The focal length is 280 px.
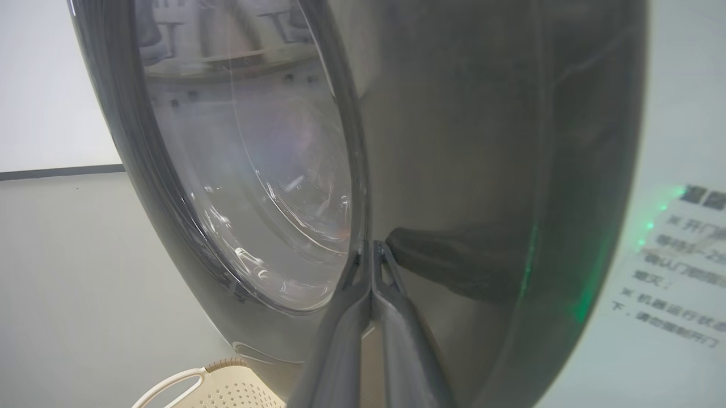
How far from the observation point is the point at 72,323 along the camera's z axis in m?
0.595

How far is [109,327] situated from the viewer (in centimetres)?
59.2

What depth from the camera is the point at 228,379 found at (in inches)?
15.18

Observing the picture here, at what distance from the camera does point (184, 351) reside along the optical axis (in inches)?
21.73

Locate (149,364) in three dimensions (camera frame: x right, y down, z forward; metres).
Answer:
(-0.409, 0.313, 0.524)

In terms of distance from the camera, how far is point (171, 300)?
66.7 cm

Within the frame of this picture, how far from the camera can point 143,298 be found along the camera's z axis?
669mm

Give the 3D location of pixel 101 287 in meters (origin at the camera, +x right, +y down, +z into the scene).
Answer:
(-0.672, 0.218, 0.698)

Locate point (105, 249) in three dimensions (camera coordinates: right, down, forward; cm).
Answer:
(-78.9, 14.4, 83.7)

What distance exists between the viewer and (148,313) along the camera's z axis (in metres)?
0.630

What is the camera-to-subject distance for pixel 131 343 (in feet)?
1.841

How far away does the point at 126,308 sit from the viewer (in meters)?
0.641

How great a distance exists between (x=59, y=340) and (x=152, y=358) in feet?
0.763
